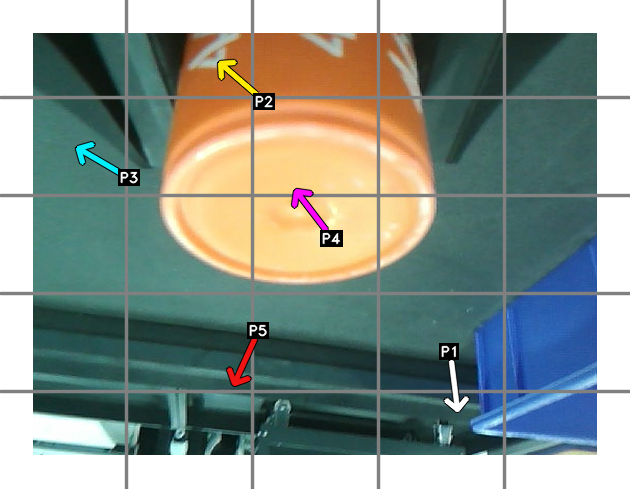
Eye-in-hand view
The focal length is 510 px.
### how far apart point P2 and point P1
Around 103.0 centimetres, point to point.

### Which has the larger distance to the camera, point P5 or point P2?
It's point P5.

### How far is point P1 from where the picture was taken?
It's 100.5 centimetres away.

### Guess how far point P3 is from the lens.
About 56.2 centimetres.

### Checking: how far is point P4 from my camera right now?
It's about 8.6 centimetres away.

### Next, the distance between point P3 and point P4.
Estimated: 54.6 centimetres.

